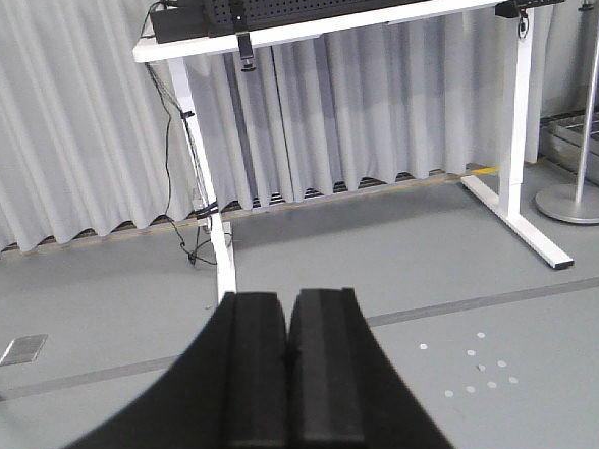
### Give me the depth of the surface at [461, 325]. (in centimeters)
141.7 cm

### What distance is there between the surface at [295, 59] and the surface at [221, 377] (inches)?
74.8 in

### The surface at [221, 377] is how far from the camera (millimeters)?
90 mm

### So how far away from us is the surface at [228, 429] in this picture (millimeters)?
81 mm

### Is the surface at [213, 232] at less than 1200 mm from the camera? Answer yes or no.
no

